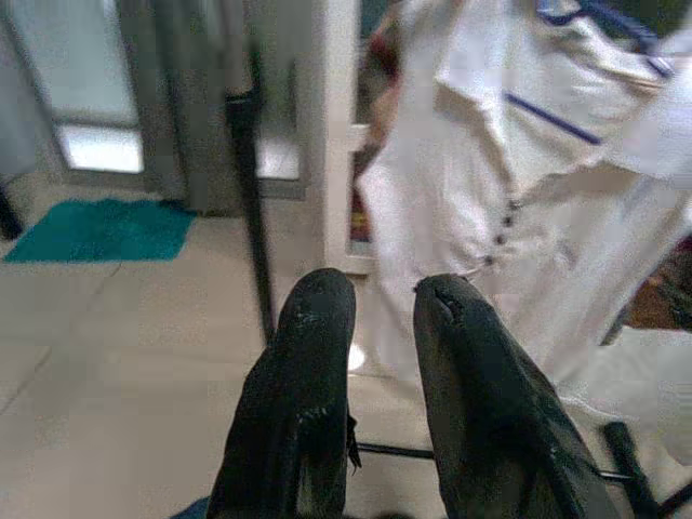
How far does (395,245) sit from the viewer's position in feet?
1.809

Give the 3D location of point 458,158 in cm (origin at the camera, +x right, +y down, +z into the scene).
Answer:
(11.0, -10.4, 44.1)

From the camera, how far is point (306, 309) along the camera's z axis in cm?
7.9

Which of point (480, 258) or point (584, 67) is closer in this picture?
point (584, 67)

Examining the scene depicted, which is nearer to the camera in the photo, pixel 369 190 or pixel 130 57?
pixel 369 190

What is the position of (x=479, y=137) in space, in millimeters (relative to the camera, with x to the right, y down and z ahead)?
(124, -119, 418)

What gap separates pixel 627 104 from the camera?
342 millimetres

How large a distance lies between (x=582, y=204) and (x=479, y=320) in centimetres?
37.7

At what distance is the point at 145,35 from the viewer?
1007mm

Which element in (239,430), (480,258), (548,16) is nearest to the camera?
(239,430)

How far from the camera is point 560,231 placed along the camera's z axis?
41.6cm

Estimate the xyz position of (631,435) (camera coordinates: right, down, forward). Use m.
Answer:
(0.595, 0.368, 0.918)

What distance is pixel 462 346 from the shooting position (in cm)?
7.0

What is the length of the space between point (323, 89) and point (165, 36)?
0.438m

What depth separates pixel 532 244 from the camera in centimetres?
43.4

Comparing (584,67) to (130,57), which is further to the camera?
(130,57)

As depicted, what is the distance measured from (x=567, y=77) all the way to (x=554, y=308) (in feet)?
0.739

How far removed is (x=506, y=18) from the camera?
1.168ft

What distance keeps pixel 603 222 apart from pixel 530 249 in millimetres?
71

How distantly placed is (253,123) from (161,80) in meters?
0.867

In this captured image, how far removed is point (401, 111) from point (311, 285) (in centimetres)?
40.6

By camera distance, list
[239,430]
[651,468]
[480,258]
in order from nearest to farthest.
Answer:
[239,430], [480,258], [651,468]

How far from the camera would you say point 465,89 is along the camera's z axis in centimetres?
38.7
